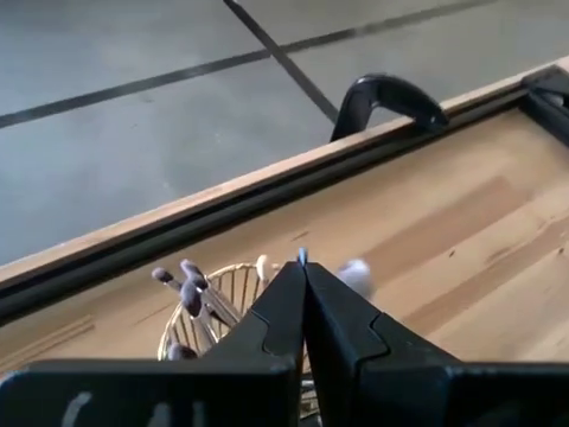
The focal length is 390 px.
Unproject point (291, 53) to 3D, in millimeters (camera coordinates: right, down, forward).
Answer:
(28, -734, 1770)

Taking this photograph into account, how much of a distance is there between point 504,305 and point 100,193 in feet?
4.016

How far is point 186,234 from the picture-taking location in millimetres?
280

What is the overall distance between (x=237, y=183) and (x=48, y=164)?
124.4 centimetres

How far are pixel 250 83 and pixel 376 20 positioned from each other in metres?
0.871

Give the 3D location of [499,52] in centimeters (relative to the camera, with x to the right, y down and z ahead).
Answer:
(108.7, -81.3, 196.7)

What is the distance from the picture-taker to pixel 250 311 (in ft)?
0.243

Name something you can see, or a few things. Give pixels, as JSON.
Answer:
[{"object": "cup", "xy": [202, 311]}]

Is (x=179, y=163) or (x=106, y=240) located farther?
(x=179, y=163)

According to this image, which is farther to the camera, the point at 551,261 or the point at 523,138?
the point at 523,138

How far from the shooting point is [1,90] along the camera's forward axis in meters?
1.444

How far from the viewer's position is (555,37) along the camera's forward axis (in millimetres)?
2106

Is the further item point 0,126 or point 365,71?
point 365,71

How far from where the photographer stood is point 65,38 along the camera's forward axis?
1.664 metres

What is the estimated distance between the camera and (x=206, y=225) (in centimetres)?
28.5

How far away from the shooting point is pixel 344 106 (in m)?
0.382

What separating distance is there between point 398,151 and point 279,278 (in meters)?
0.300

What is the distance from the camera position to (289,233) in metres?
0.297
